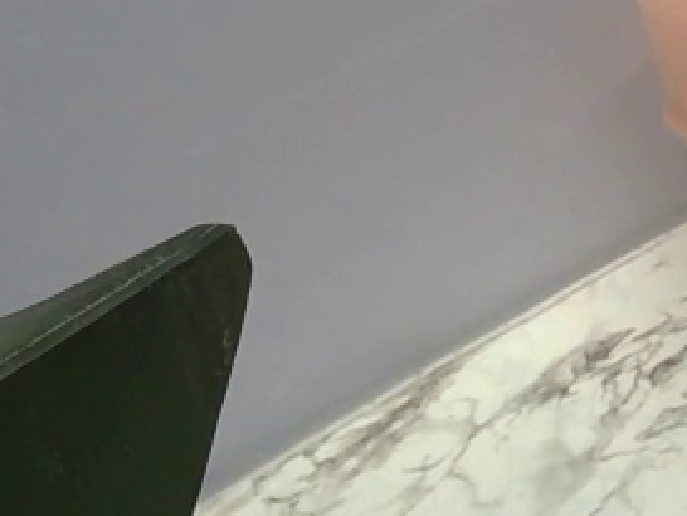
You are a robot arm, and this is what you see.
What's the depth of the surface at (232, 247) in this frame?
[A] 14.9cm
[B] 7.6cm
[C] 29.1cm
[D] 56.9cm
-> [A] 14.9cm
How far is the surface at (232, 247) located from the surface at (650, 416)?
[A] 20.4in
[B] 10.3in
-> [A] 20.4in
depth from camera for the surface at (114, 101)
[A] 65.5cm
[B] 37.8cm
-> [A] 65.5cm
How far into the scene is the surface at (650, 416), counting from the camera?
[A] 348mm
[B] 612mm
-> [B] 612mm
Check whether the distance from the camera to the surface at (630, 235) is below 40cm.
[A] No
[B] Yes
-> [A] No
